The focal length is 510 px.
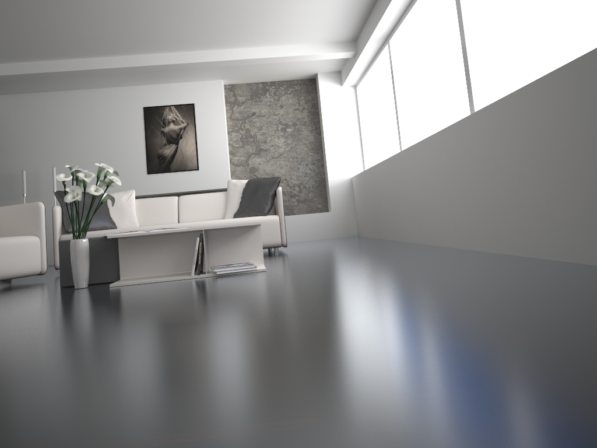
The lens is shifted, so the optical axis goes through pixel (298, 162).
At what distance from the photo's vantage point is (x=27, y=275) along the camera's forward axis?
4.11m

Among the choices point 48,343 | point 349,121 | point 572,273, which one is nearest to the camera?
point 48,343

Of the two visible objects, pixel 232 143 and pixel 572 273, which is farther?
pixel 232 143

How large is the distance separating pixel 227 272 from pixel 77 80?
5.01m

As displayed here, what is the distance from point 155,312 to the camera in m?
1.97

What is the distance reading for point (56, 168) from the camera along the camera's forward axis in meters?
7.39

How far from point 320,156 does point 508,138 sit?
5.22 m

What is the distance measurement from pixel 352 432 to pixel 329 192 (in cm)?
694

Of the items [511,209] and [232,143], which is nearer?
[511,209]

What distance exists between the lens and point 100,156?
24.5 ft

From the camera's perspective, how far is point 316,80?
26.4 ft

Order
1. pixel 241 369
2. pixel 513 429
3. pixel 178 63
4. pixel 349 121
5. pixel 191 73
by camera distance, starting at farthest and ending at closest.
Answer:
pixel 349 121 → pixel 191 73 → pixel 178 63 → pixel 241 369 → pixel 513 429

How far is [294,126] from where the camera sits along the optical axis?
7.99m

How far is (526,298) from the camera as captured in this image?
5.17 ft

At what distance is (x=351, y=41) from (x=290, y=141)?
6.66 ft

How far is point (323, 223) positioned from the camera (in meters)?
7.56

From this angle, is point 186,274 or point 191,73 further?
point 191,73

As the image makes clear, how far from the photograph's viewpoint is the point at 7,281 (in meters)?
4.10

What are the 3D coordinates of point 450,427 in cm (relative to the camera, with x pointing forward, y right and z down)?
(70, 21, 36)

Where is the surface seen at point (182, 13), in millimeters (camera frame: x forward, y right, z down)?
(5244, -1182, -1518)

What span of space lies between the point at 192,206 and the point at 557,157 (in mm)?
4094

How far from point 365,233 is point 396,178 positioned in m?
1.97

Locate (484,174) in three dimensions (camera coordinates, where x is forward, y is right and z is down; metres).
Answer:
(3.15, 1.14, 0.07)
